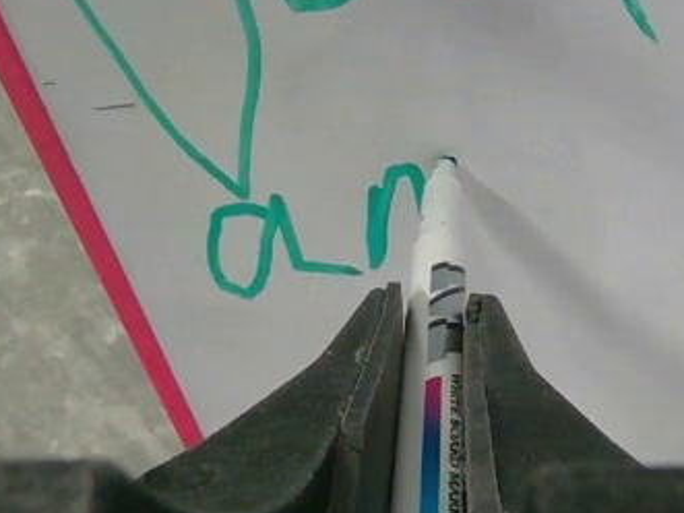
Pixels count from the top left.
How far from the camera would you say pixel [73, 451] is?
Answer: 14.1 inches.
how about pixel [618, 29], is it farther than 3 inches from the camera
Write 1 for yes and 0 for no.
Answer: 1
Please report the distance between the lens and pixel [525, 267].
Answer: 8.0 inches.
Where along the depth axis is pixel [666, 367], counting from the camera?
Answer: 8.6 inches.
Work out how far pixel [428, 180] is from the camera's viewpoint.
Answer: 7.5 inches.
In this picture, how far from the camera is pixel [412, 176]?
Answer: 7.5 inches.
